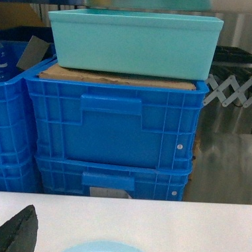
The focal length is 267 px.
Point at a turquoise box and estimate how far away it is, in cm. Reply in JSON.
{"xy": [135, 41], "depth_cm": 47.9}
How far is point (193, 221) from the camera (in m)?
0.468
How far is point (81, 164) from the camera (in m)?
0.521
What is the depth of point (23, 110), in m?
0.486
